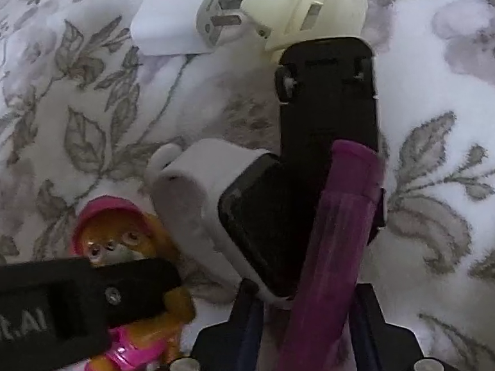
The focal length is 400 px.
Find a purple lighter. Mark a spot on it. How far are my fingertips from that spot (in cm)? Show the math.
Where the fingertips would meet: at (304, 298), depth ≈ 12.9 cm
Purple lighter: at (349, 199), depth ≈ 10.9 cm
Ahead = object depth − fingertip depth = 10.9 − 12.9 = -2.0 cm
Right of the fingertips ≈ 1.2 cm
Down from the fingertips ≈ -3.4 cm
Total distance = √(ahead² + right² + down²) = √((-2.0)² + 1.2² + (-3.4)²) = 4.1 cm
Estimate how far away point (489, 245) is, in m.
0.126
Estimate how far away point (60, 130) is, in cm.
19.7
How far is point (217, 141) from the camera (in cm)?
11.4
